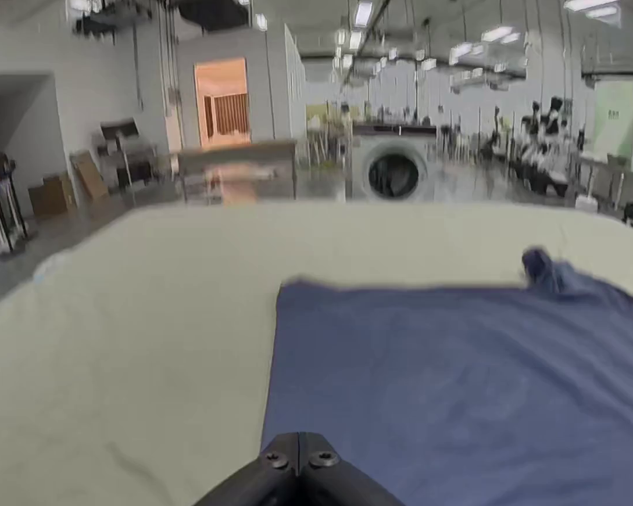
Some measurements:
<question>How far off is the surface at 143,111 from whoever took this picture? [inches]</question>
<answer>Somewhere near 220.9 inches.</answer>
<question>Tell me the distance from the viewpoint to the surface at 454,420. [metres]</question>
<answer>I'd say 0.272 metres.</answer>
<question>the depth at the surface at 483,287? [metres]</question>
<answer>I'd say 0.502 metres.</answer>
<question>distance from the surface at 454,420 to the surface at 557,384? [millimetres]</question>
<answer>The distance is about 154 millimetres.</answer>
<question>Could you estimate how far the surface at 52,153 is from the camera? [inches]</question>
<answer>The camera is 155.5 inches from the surface at 52,153.</answer>
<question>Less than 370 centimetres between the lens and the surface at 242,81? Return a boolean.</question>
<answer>False</answer>
